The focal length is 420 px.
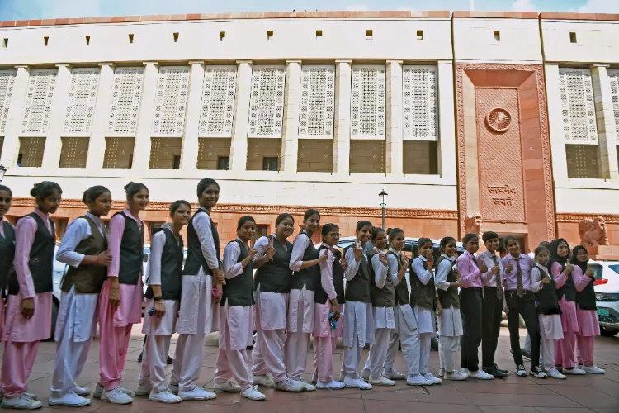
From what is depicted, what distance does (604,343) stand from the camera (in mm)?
8008

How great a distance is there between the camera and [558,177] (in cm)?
1678

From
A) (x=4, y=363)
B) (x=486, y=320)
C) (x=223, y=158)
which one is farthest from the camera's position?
(x=223, y=158)

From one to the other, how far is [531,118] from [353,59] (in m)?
7.81

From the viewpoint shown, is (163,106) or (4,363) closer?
(4,363)

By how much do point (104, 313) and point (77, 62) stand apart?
1907 centimetres

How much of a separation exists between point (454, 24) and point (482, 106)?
3761mm

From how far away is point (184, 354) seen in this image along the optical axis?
12.2ft

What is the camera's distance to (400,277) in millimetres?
4809

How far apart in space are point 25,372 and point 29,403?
0.84 ft

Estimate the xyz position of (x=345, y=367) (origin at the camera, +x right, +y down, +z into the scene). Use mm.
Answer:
(379, 1703, 4418)

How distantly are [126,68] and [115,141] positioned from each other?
3348 mm

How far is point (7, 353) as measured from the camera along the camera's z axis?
3.32 metres

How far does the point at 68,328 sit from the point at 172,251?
3.37 feet

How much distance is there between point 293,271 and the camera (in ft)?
14.5

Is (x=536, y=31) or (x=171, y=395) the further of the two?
(x=536, y=31)

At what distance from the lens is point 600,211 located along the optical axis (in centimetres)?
1633

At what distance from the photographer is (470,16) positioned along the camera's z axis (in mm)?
18031

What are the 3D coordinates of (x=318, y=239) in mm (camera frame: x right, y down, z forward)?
(337, 1299, 16266)

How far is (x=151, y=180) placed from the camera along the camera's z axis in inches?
693

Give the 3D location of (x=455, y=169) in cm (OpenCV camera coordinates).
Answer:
(590, -149, 1695)

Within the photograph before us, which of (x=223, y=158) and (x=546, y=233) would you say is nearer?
(x=546, y=233)

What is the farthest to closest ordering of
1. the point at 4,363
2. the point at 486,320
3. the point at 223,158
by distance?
the point at 223,158 > the point at 486,320 > the point at 4,363
